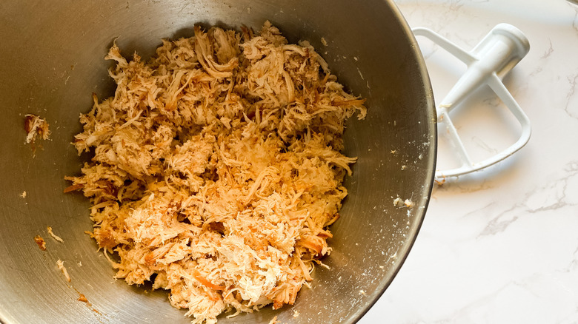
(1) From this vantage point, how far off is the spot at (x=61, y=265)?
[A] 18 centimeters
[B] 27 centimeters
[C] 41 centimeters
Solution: B
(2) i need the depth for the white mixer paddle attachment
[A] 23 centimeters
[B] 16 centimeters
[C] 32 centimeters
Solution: C
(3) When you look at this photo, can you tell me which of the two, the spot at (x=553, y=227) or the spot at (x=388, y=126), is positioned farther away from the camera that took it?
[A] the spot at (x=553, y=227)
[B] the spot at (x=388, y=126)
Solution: A
